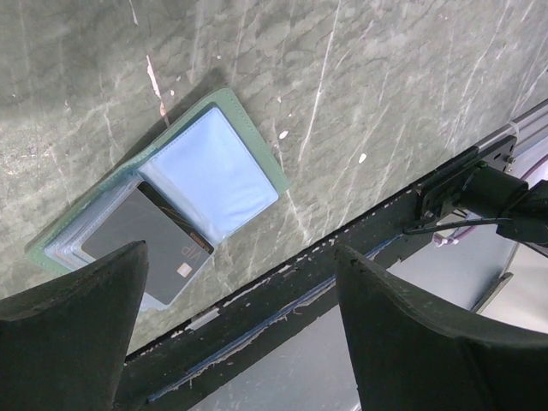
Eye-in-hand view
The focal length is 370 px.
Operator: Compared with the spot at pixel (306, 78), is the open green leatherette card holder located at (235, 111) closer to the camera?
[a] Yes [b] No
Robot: [a] Yes
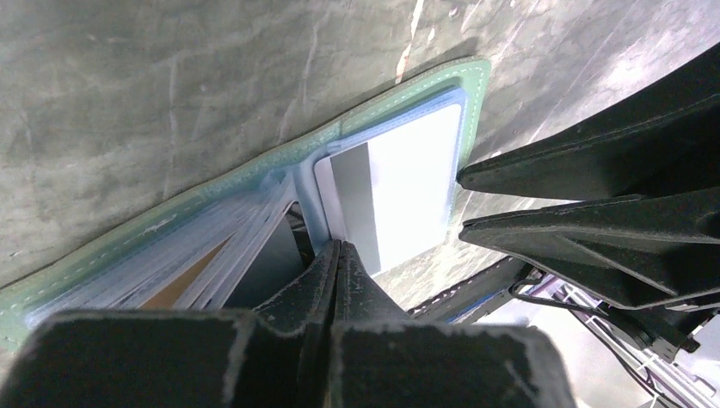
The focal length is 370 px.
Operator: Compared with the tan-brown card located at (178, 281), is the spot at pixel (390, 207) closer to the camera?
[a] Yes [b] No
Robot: [b] No
